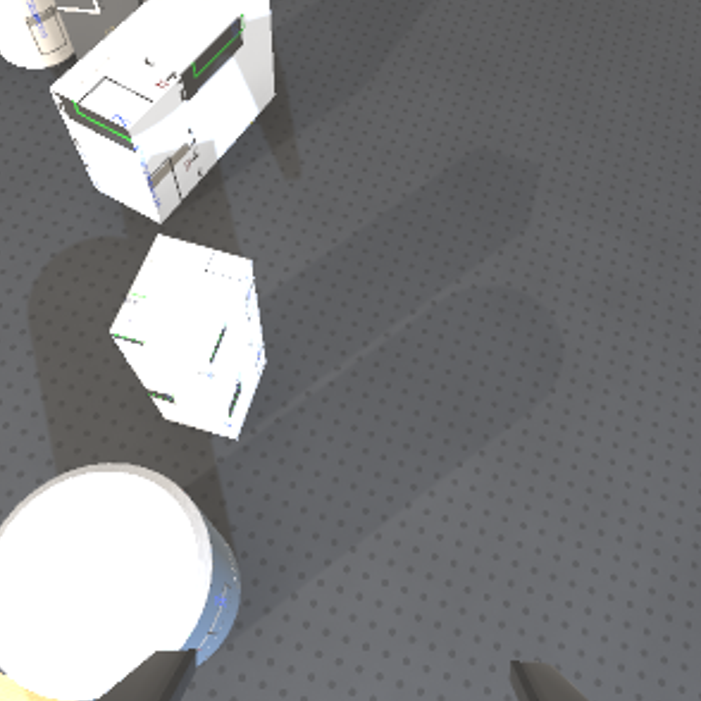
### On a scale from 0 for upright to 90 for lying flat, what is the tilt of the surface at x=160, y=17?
90 deg.

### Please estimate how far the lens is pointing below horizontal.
65 deg.

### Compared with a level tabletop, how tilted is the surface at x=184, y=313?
0 deg.

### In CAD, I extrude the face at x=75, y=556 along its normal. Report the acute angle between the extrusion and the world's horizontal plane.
90 deg.

